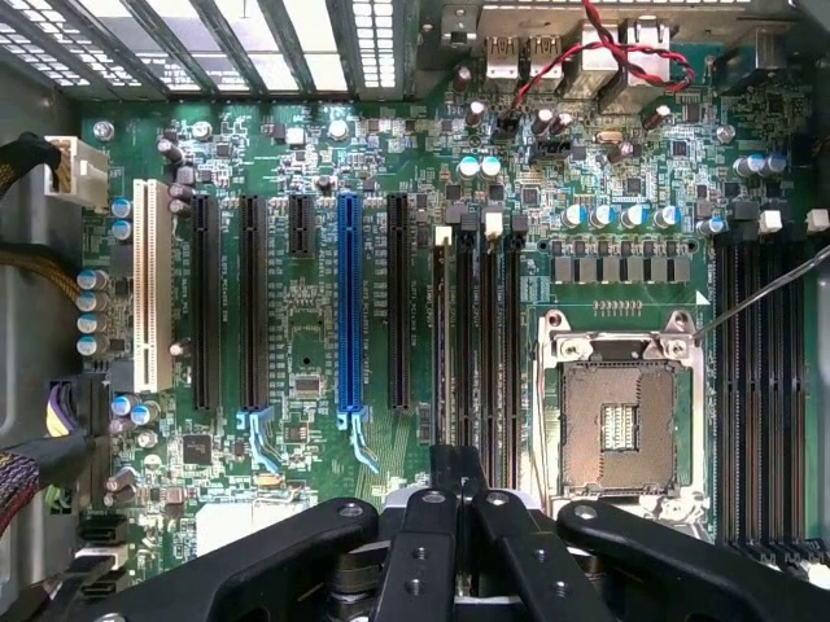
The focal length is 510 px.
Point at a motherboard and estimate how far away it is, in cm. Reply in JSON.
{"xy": [335, 290], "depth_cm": 22.1}
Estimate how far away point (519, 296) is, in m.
0.22
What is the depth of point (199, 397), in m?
0.21
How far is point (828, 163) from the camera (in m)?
0.22
